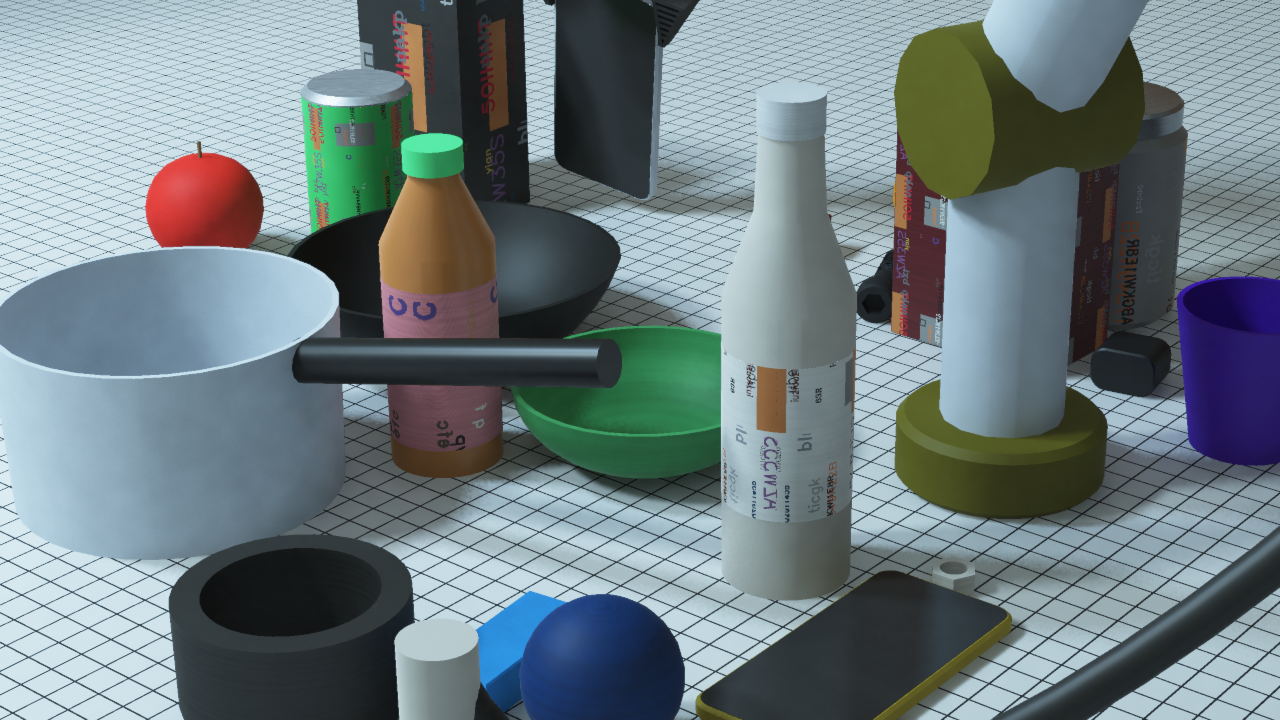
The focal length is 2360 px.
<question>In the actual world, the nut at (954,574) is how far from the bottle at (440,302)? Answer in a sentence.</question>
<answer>It's about 282 mm.</answer>
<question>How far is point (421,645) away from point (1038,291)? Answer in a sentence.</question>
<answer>That's roughly 553 mm.</answer>
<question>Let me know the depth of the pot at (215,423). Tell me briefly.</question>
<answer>Close to 1093 mm.</answer>
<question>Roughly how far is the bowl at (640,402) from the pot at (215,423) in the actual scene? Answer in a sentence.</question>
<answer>That's roughly 254 mm.</answer>
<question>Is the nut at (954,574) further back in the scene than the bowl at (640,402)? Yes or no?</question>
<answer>no</answer>
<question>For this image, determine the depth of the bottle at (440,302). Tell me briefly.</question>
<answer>Somewhere near 1152 mm.</answer>
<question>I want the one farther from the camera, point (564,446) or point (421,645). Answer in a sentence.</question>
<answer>Point (564,446) is deeper.</answer>
